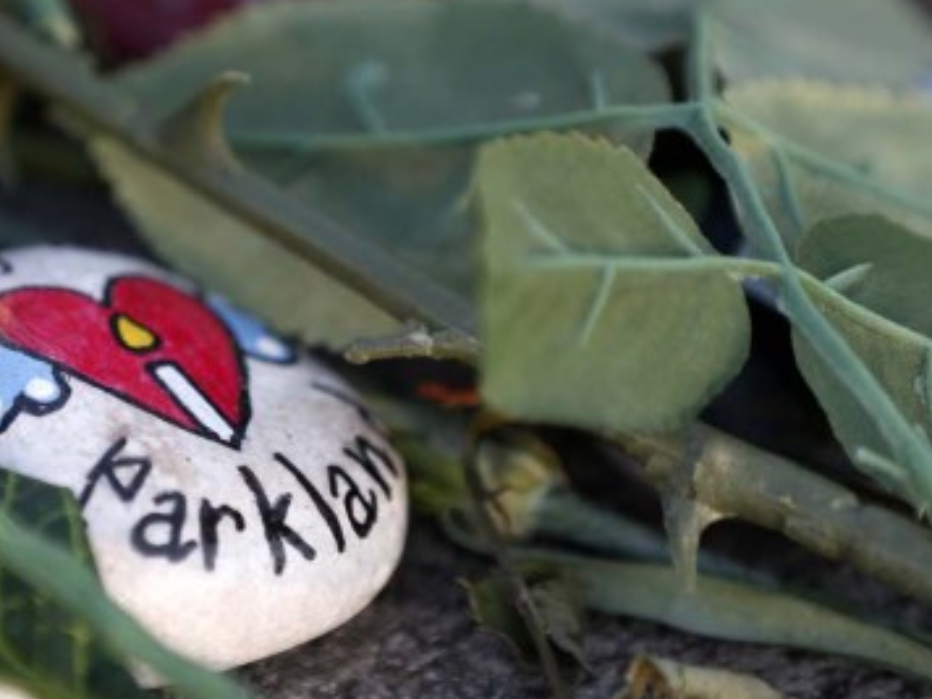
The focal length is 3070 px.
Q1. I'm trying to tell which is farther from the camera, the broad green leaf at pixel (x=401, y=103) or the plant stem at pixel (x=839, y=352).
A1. the broad green leaf

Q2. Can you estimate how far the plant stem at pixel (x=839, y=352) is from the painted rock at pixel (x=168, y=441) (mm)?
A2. 75 mm

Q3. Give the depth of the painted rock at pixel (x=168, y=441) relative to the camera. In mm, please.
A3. 349 mm

